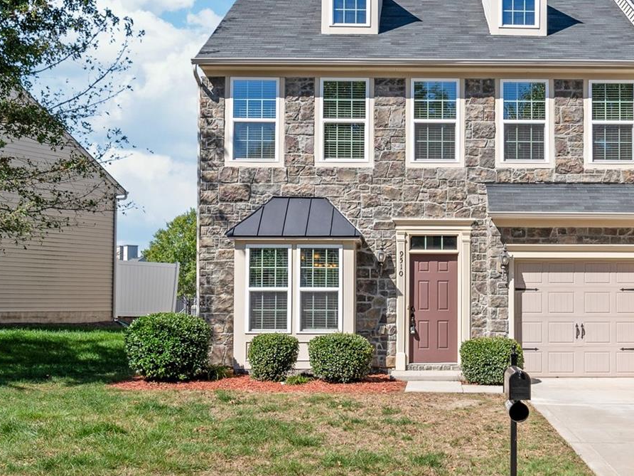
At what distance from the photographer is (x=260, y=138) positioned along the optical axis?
55.3 feet

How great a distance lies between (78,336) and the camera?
22.0 meters

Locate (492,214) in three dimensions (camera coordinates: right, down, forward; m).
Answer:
(3.38, -0.45, 15.12)

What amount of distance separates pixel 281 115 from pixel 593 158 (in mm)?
6434

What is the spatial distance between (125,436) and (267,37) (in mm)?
10110

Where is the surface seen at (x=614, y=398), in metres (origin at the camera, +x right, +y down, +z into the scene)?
(4.95, 2.66, 12.80)

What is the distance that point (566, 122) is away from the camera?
1608 centimetres

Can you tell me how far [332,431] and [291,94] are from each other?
8.58 meters

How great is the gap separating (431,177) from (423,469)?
8.97 meters

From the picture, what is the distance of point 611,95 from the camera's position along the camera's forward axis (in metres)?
16.0

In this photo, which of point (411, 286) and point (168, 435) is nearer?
point (168, 435)

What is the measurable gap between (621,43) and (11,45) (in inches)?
467

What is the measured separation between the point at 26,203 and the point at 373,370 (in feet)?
24.2

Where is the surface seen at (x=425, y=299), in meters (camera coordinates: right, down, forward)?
(2.22, 1.24, 16.16)

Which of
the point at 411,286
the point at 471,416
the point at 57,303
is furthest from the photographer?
the point at 57,303

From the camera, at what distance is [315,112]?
16.7 m

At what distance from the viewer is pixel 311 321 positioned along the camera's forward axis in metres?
16.0

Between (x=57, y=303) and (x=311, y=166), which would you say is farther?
(x=57, y=303)

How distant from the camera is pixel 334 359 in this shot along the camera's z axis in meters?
14.8

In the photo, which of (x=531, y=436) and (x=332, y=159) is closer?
(x=531, y=436)

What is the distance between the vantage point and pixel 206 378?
15171 mm

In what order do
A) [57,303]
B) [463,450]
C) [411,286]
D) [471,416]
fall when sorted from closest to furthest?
1. [463,450]
2. [471,416]
3. [411,286]
4. [57,303]

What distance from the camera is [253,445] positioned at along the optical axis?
9.28 m
